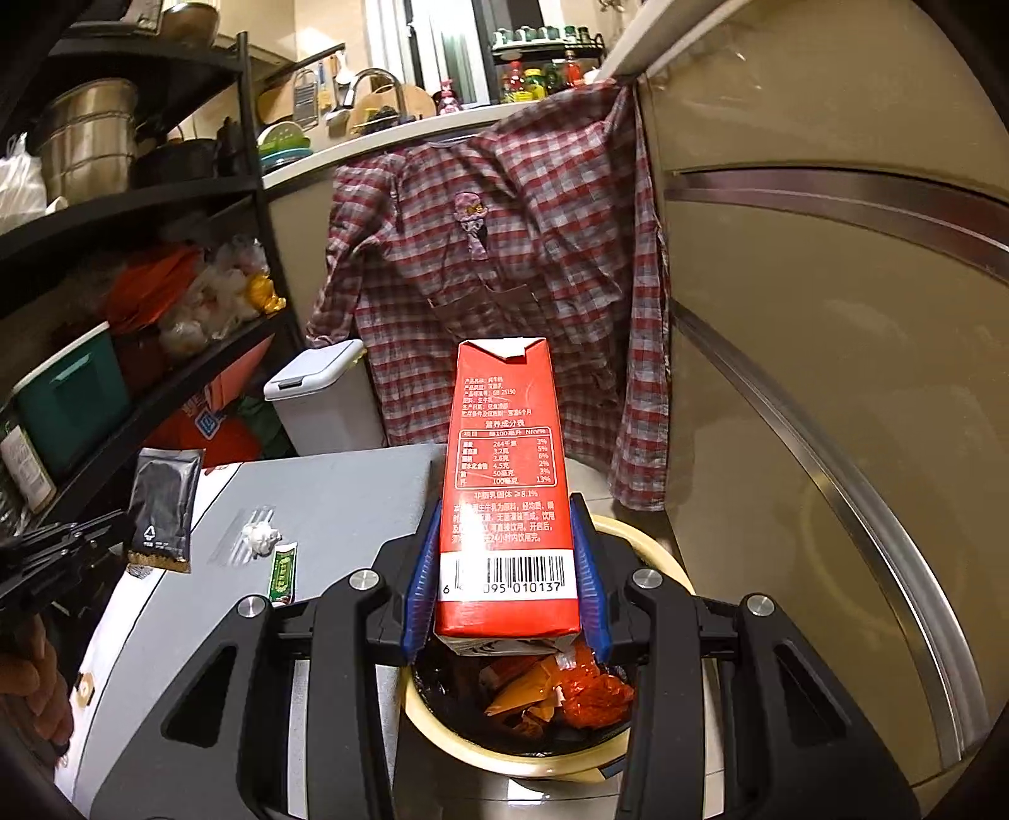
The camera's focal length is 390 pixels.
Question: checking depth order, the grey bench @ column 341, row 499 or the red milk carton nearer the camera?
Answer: The red milk carton.

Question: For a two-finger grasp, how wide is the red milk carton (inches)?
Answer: 1.4 inches.

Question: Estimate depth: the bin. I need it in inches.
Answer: 8.5 inches.

